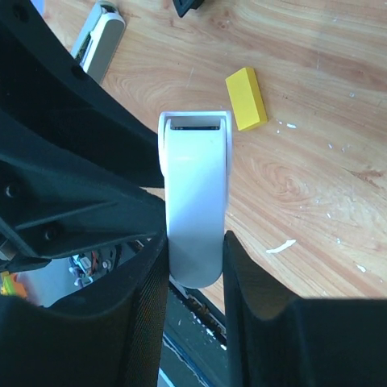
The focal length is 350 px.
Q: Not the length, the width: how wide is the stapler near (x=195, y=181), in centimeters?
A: About 2.3 cm.
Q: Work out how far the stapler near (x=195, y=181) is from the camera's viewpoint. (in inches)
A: It's about 4.9 in away.
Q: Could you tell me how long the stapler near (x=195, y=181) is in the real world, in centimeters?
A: Estimated 7.1 cm.
